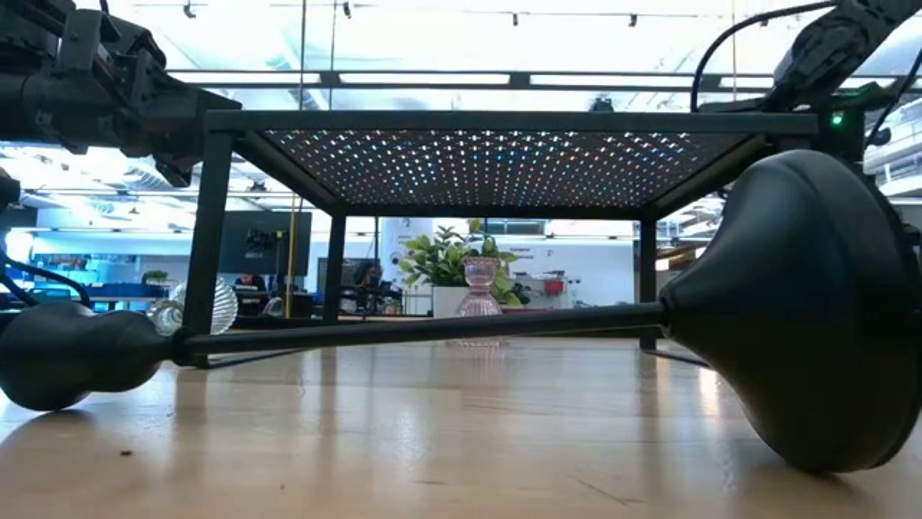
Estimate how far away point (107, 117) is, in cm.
37.6
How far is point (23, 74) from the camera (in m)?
0.372
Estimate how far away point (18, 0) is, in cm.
37.4
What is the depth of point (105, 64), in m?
0.337
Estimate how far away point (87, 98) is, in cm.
32.7
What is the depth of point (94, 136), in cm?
38.5
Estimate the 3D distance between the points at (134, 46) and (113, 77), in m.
0.078
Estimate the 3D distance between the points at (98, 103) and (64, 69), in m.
0.027
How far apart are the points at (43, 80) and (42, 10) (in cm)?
6.7
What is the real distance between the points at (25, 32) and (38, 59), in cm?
2.4
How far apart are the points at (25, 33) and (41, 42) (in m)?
0.011
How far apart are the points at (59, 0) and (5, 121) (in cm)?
12.1
